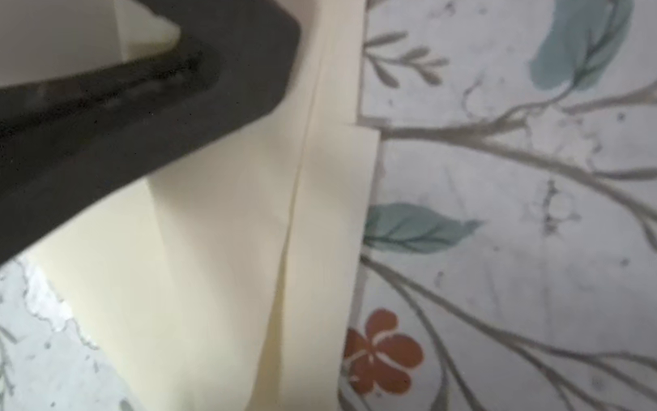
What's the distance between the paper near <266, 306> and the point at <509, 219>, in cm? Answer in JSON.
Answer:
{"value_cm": 4.5}
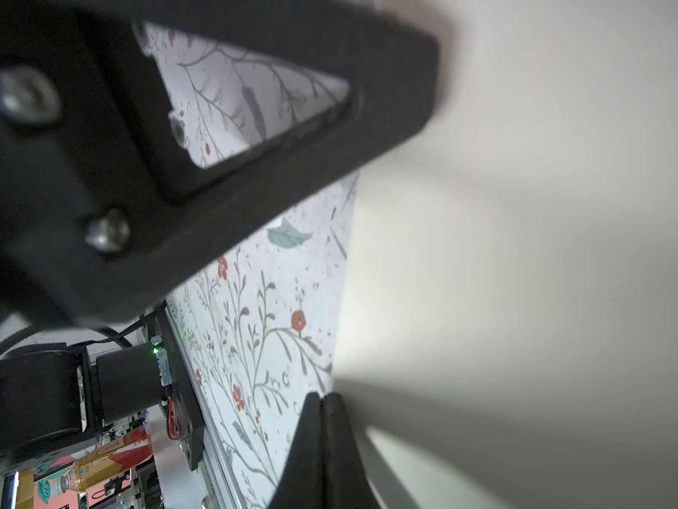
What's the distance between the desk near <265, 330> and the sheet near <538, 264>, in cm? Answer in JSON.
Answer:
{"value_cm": 11.4}
